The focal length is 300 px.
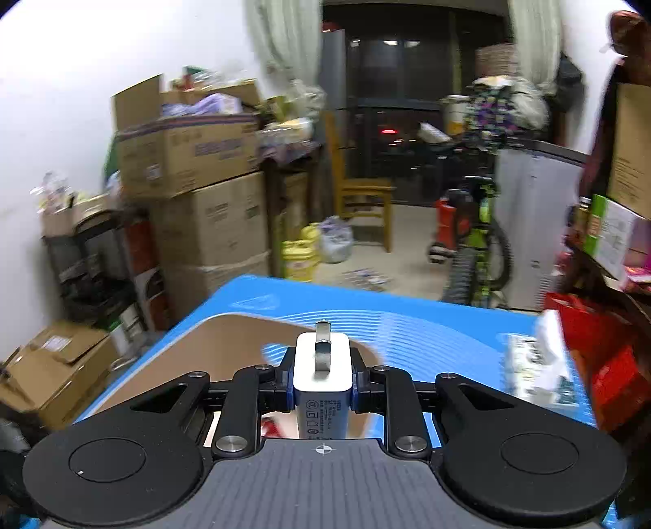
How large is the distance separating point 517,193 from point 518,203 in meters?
0.05

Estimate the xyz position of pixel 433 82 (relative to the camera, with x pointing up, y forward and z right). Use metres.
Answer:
(1.991, 2.352, 1.070)

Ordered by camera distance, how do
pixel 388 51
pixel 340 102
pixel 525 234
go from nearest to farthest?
pixel 525 234 → pixel 340 102 → pixel 388 51

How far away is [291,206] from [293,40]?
1.15 metres

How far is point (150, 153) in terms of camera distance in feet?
2.36

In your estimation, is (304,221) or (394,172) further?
(394,172)

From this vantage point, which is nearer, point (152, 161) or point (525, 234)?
point (152, 161)

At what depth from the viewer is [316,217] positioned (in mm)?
1978

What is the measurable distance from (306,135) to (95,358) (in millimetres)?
1480

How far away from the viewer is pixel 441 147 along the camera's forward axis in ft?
3.58

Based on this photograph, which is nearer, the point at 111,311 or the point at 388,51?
the point at 111,311

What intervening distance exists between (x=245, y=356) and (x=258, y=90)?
1.11 meters

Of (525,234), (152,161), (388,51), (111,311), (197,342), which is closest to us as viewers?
(197,342)

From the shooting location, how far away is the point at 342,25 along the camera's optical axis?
7.369 feet

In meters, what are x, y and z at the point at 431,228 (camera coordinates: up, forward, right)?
(0.498, 2.459, 0.916)

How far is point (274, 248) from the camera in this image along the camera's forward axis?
4.511ft

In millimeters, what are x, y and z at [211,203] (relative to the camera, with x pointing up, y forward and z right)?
(268, 912, -362)

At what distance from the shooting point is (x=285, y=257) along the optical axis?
150.9 cm

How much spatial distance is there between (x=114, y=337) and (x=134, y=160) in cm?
62.7

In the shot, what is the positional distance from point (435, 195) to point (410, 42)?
1673mm

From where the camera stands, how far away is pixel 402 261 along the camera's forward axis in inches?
73.74

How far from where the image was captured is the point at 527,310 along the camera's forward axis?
4.209 feet

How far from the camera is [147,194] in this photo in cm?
78.8
